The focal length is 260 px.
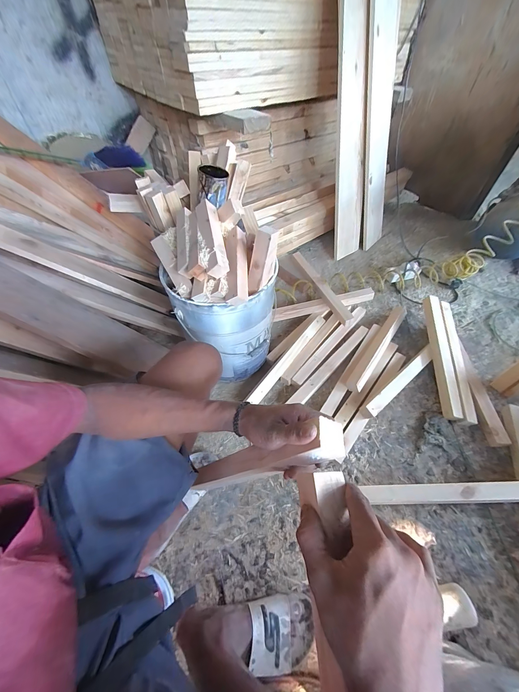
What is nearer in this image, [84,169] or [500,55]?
[84,169]

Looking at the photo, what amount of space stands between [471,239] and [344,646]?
1.531m

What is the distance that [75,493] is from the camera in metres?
0.366

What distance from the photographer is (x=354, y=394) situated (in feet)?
2.543

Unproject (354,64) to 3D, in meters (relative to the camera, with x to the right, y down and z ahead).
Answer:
(0.347, -1.030, 0.936)

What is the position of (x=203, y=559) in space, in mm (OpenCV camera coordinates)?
(-126, 483, 578)

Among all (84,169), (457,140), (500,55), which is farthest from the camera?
(457,140)

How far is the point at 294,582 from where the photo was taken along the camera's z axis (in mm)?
545

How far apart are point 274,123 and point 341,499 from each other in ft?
4.715

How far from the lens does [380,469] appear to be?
0.682 meters

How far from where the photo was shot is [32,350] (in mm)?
658

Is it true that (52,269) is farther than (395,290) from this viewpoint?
No

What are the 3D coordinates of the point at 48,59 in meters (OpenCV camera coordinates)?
(-0.806, -1.092, 0.975)

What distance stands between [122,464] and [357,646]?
0.362 metres

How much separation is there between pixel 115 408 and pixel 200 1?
1.081 meters

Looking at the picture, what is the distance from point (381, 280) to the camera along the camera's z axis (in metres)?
1.130

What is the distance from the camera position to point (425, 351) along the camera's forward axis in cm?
84.6

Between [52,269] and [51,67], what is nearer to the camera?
[52,269]

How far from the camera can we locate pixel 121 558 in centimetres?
35.2

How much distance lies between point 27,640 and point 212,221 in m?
0.638

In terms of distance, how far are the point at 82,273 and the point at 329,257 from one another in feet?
3.372

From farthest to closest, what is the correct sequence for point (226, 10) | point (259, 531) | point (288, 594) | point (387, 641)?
point (226, 10) → point (259, 531) → point (288, 594) → point (387, 641)

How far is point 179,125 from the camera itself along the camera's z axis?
108.7cm
